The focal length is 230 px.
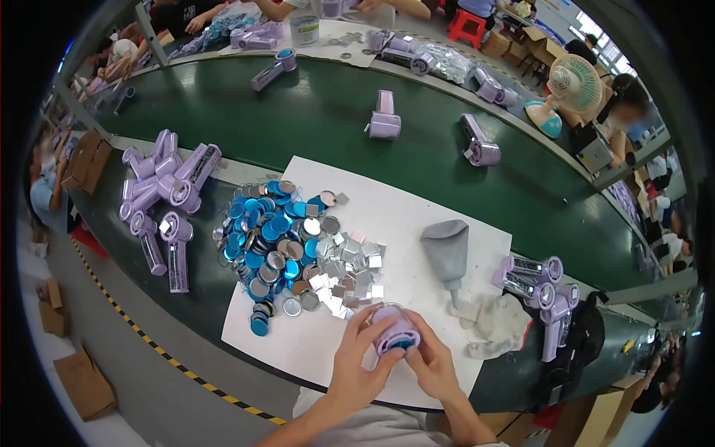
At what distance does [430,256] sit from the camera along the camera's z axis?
0.37 m

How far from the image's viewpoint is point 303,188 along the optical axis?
393 millimetres

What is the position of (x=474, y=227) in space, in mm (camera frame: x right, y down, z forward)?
(209, -12, 408)

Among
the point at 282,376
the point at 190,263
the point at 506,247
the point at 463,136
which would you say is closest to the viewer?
the point at 282,376

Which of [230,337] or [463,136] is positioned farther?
[463,136]

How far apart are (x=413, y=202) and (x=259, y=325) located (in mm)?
341

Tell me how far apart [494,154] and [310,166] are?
391 mm

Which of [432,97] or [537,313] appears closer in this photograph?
[537,313]

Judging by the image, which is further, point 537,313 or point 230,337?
point 537,313

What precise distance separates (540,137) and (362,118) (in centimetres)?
58.2

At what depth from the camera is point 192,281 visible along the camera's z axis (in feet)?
1.12

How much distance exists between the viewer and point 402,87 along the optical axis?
0.54 metres

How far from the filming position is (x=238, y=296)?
1.107 feet

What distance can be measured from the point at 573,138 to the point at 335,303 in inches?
40.32

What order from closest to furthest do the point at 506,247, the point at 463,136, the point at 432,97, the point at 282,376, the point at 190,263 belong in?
the point at 282,376, the point at 190,263, the point at 506,247, the point at 463,136, the point at 432,97

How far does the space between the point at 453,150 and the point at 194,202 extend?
55.6 cm

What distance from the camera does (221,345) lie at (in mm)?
314

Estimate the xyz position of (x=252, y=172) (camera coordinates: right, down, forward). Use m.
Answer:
(-0.217, -0.117, 0.386)

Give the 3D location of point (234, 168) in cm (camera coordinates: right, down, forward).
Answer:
(-26.4, -13.1, 39.1)

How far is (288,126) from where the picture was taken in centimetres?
102.7

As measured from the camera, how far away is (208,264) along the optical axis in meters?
0.35

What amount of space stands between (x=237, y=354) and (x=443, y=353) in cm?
33.6

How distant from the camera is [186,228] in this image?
33.5 cm
